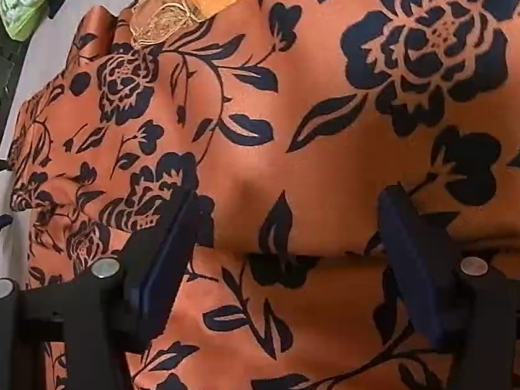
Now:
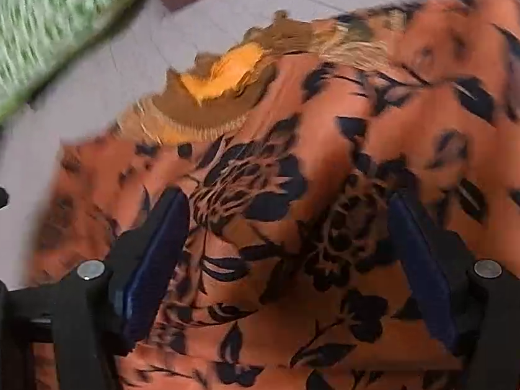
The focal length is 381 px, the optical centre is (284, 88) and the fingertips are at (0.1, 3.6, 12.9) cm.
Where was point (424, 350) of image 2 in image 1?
out of view
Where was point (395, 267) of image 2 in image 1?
[506, 96]
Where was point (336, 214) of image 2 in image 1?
[411, 32]
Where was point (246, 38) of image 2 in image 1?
out of view
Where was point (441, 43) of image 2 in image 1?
out of view
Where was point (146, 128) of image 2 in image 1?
out of view
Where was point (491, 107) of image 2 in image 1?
out of view
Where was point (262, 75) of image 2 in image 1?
out of view
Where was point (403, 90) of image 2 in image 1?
out of view
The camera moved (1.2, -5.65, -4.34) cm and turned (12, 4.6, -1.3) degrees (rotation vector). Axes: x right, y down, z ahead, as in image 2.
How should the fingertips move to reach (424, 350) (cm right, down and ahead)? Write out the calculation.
In image 1: out of view, so can't triangulate
Depth by eye ≈ 12.2 cm
Right of the camera ≈ 5.8 cm
Down from the camera ≈ 10.8 cm
From the fingertips = (right, down, depth) - fingertips = (5.8, 10.8, 12.2) - (0.1, 3.6, 12.9) = (5.7, 7.2, -0.7) cm
Would the fingertips close on that exact spot? no
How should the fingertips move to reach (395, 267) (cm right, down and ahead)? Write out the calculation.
In image 1: (506, 96)
Lens distortion: too large to triangulate
Depth by eye ≈ 15.4 cm
Right of the camera ≈ 5.0 cm
Down from the camera ≈ 8.2 cm
From the fingertips = (right, down, depth) - fingertips = (5.0, 8.2, 15.4) - (0.1, 3.6, 12.9) = (4.9, 4.6, 2.5) cm
Would the fingertips close on that exact spot? no
